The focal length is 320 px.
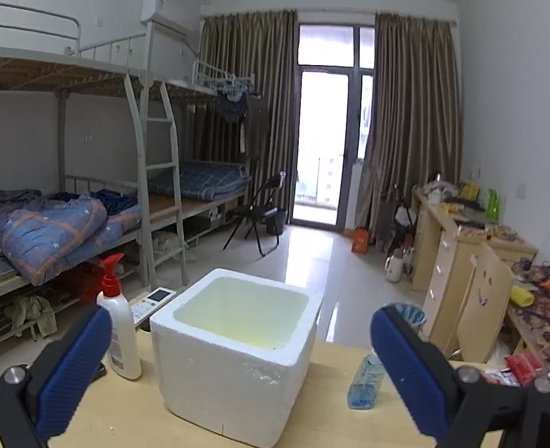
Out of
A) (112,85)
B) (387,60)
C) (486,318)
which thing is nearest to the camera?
(486,318)

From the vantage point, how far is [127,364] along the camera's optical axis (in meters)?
0.398

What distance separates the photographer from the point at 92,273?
169.3 cm

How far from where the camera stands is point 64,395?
63 millimetres

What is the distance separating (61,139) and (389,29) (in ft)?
11.847

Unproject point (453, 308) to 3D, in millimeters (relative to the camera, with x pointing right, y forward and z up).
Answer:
(1008, 1513, -468)

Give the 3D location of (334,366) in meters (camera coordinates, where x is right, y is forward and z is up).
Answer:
(0.109, 0.506, -0.249)

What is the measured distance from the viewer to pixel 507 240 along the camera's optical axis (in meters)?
1.359

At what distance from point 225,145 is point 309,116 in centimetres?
111.9

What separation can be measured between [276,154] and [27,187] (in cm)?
275.3

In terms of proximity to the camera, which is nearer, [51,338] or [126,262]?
[51,338]

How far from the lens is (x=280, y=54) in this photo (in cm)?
342.9

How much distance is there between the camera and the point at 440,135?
3088mm

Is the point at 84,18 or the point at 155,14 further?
the point at 155,14

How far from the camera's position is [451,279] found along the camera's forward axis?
58.69 inches

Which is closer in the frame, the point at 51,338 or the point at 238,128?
the point at 51,338

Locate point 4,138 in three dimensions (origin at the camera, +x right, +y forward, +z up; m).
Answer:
(-1.948, 1.583, 0.626)

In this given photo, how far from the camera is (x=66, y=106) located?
2089 millimetres

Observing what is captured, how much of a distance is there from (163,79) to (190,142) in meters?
2.115

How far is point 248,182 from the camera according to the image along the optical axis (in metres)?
3.724

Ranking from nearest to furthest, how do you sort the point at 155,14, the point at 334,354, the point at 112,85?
the point at 334,354 → the point at 112,85 → the point at 155,14

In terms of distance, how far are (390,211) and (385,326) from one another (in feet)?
10.683

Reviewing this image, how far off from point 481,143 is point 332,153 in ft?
5.970
